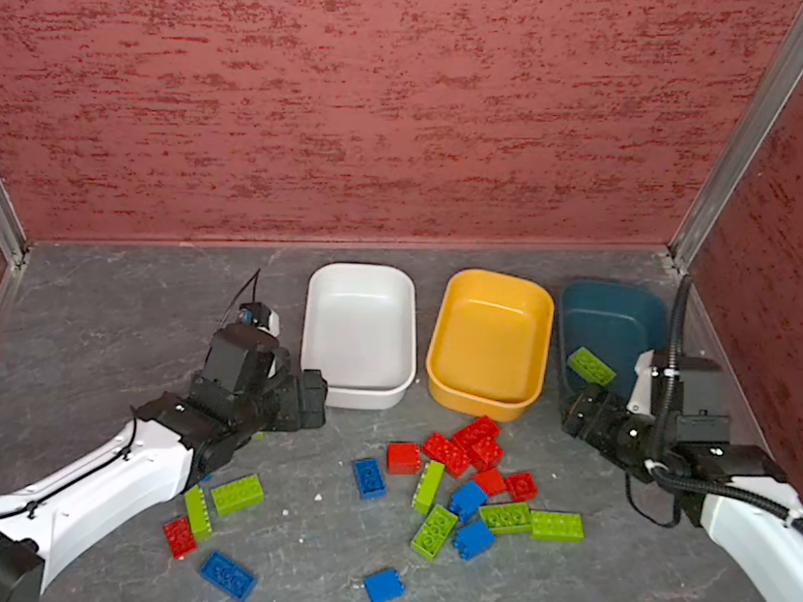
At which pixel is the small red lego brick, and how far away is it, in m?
(178, 534), 0.891 m
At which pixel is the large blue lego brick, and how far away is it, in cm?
(229, 578), 85.9 cm
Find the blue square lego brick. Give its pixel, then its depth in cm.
(384, 586), 87.0 cm
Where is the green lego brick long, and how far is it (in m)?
(229, 499), 0.923 m
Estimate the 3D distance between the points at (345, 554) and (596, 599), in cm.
31.4
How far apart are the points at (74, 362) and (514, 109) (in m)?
0.773
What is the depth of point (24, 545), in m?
0.453
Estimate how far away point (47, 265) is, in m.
1.217
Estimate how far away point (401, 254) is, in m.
1.240
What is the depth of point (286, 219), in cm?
123.0
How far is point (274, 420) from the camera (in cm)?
79.8
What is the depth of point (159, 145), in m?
1.106
